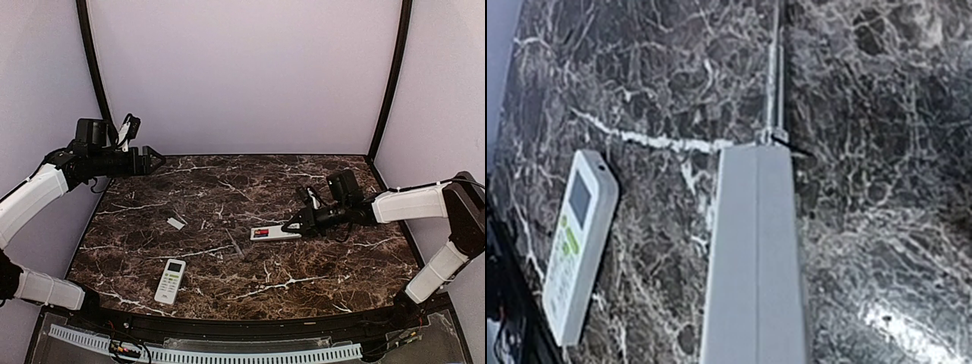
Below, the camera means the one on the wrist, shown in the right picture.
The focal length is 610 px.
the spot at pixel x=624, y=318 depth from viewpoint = 14.2 inches
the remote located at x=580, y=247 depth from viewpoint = 15.1 inches
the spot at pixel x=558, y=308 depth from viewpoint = 16.5 inches
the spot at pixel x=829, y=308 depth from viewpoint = 8.5 inches
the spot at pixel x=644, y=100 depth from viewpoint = 14.1 inches
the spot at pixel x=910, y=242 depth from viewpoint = 7.4 inches
